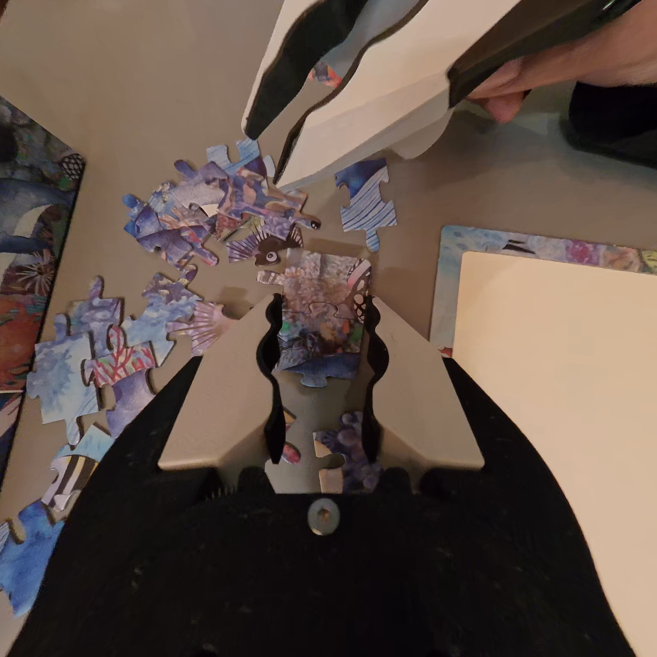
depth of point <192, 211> 17.5 centimetres
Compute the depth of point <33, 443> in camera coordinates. 15.7 centimetres
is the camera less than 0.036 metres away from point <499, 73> no
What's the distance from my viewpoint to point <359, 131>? 9.0 centimetres
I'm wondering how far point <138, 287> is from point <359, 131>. 15.6 centimetres
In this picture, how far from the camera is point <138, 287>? 17.0 centimetres
